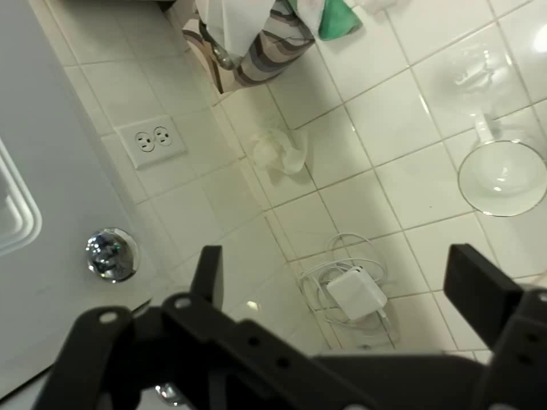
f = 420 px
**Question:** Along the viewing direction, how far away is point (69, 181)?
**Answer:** 23.6 cm.

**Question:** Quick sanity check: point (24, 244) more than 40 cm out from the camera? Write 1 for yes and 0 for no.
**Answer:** 0

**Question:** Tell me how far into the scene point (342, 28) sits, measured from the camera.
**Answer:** 59.7 cm.

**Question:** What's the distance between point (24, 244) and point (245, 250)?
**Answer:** 55.1 cm.

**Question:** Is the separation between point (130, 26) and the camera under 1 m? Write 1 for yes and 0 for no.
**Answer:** 1

